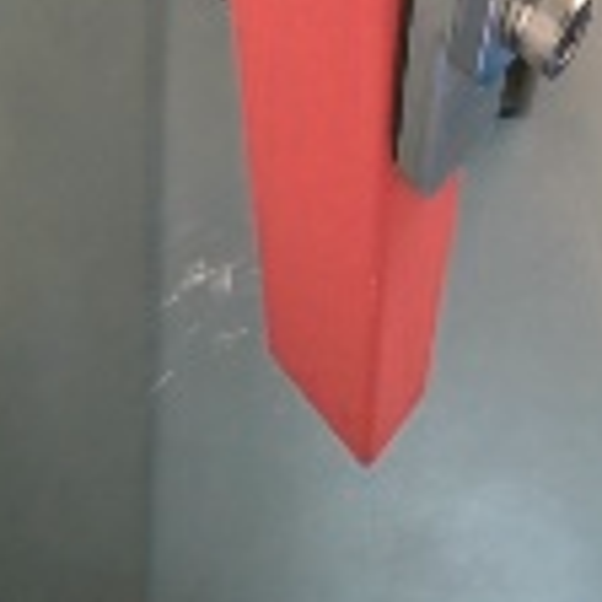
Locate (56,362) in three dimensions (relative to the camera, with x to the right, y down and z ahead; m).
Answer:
(-0.114, 0.021, 0.395)

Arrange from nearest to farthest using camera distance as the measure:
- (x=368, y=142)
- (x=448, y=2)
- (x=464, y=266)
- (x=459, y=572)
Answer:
(x=448, y=2) → (x=368, y=142) → (x=459, y=572) → (x=464, y=266)

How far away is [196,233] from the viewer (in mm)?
475

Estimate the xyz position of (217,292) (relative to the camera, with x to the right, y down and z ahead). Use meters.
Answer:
(-0.046, -0.004, 0.462)

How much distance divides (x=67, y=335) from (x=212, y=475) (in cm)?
8.8

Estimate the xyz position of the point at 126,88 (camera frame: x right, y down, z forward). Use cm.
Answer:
(-10.1, -9.3, 48.0)

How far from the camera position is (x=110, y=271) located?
434 mm

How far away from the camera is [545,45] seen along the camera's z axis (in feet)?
0.34

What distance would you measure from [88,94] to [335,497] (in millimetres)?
210

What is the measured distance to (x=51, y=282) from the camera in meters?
0.41

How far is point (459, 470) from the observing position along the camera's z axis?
0.43 m

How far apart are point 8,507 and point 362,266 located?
0.813 ft

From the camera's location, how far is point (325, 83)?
137mm

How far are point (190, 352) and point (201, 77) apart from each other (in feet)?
0.46

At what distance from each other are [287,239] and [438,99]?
6.8cm

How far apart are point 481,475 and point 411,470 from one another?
35mm

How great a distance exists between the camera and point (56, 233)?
0.41 m

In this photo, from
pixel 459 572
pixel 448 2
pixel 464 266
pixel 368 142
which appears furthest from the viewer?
pixel 464 266

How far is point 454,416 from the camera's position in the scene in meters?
0.44

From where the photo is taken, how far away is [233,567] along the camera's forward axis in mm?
411

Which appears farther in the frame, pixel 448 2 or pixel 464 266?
pixel 464 266

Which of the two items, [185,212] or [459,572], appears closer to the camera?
[459,572]

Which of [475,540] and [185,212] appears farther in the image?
[185,212]
